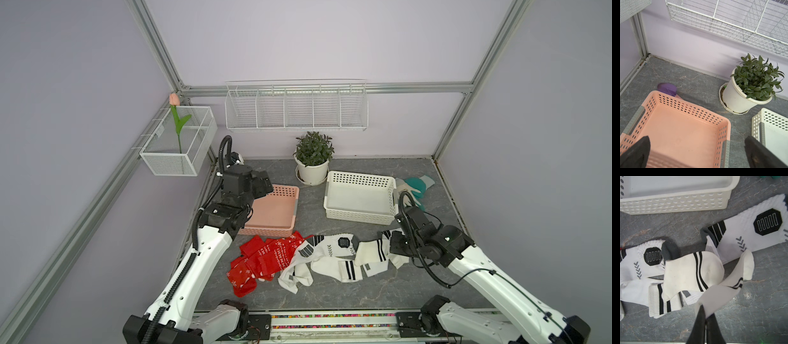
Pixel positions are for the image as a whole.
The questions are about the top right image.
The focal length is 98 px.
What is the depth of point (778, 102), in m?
0.548
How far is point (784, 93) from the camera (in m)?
0.576
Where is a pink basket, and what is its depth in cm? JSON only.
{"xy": [690, 106], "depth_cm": 36.1}
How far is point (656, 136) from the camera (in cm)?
34.4
